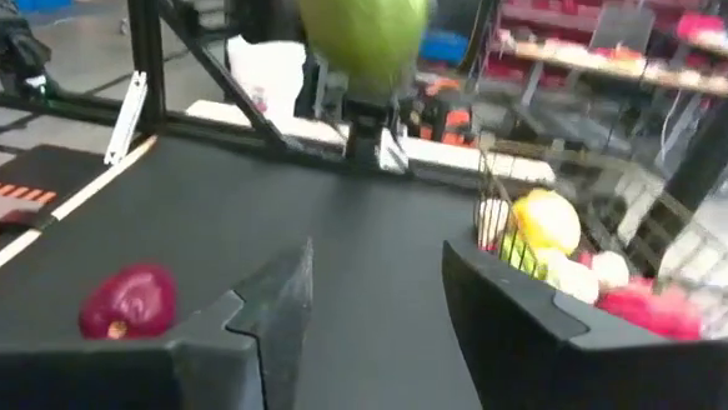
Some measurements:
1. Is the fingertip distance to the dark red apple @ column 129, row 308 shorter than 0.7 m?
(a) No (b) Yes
b
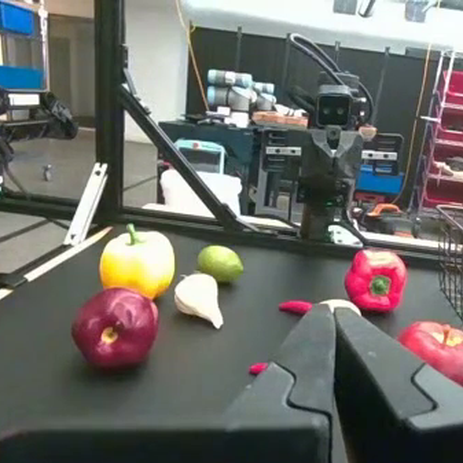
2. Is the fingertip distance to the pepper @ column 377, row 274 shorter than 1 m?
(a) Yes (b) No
a
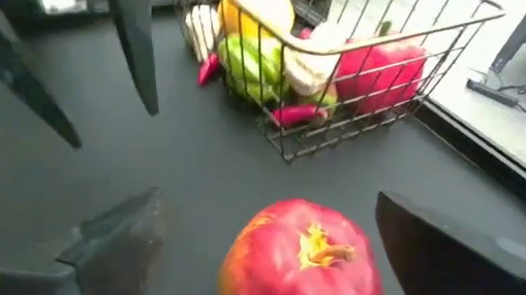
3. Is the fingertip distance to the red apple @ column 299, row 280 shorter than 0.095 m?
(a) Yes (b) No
a
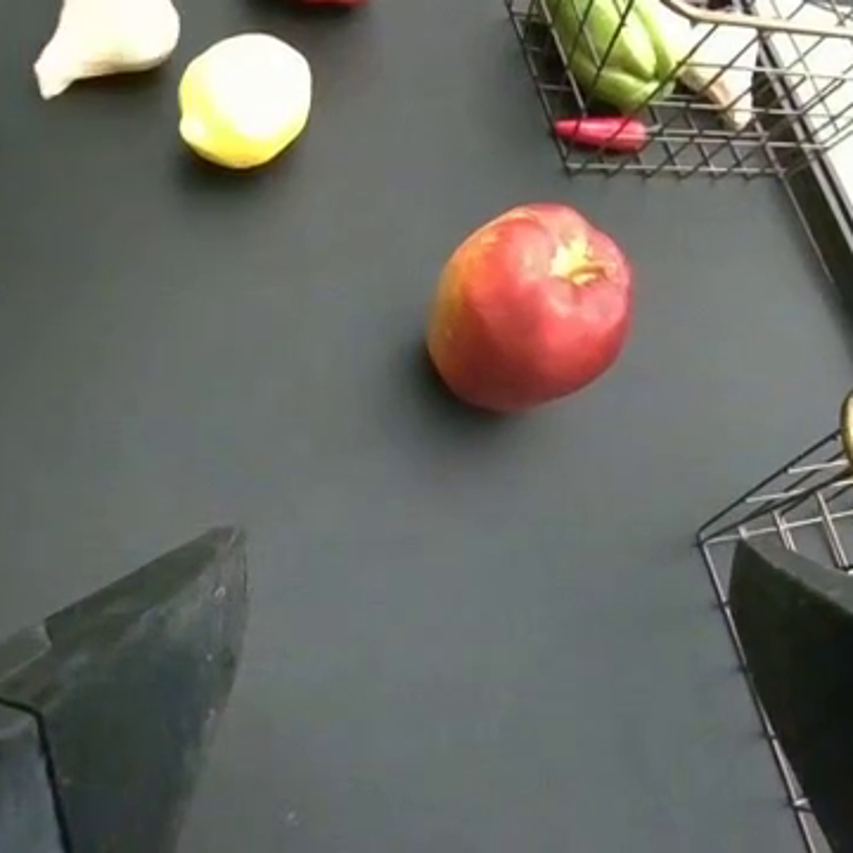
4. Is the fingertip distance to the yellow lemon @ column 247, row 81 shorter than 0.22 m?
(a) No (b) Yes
a
